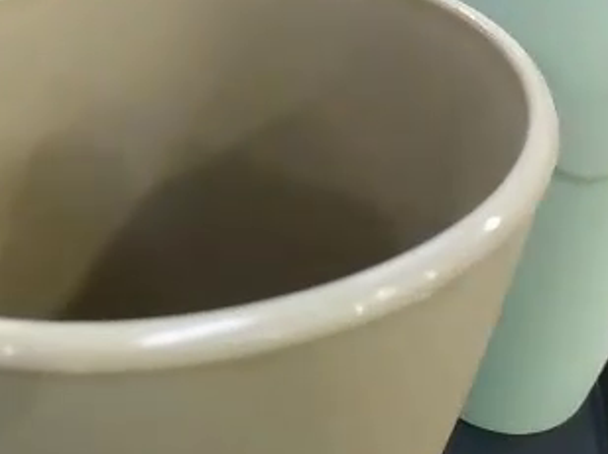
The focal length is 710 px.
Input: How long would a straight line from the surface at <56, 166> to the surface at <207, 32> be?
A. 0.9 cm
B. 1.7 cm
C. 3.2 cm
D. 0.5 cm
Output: C.
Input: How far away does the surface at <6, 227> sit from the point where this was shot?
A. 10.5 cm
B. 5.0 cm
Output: A.
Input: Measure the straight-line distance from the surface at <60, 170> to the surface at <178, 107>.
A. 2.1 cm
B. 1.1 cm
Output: A.
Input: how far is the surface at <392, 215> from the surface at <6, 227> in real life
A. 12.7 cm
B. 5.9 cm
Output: B.
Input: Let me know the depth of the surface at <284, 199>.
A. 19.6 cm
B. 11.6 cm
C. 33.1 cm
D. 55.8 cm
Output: B.
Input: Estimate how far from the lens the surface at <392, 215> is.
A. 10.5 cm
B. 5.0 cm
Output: A.
